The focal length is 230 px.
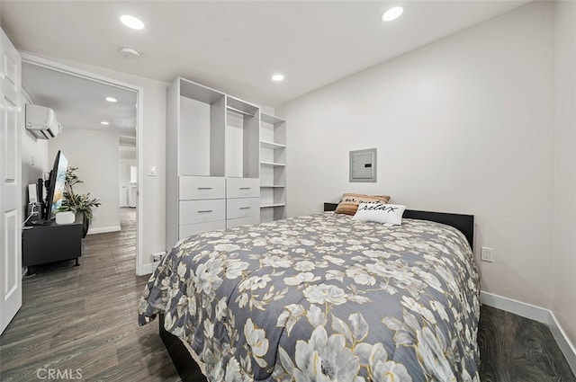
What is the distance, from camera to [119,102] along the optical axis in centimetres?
361

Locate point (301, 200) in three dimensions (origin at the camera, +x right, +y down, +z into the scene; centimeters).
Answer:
(20, 15, 353)

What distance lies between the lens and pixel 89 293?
2223 millimetres

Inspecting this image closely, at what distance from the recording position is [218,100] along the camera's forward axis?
3109 millimetres

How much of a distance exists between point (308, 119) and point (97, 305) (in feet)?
10.4

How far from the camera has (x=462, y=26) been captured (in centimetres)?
202

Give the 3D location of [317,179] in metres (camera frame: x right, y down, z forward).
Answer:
(0.42, -0.17, 3.30)

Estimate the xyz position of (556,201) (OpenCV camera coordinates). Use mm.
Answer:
(1913, 77, 1647)

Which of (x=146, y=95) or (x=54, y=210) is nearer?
(x=146, y=95)

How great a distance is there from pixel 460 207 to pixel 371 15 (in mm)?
1792

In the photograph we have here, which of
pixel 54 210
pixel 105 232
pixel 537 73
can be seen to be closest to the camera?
pixel 537 73

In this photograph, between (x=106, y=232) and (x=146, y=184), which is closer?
(x=146, y=184)

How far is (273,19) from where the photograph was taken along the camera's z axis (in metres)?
1.86

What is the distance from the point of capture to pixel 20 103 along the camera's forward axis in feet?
6.35

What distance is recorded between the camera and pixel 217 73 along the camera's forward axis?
273cm

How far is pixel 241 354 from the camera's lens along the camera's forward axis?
30.2 inches

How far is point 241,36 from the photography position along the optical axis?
2.07 m

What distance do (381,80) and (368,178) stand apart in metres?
1.11

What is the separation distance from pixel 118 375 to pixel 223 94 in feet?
9.19

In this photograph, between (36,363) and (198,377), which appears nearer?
(198,377)

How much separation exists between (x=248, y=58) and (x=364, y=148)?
1635 mm

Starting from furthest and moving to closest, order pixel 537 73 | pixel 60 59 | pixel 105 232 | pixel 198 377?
pixel 105 232
pixel 60 59
pixel 537 73
pixel 198 377

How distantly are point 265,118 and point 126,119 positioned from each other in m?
2.90
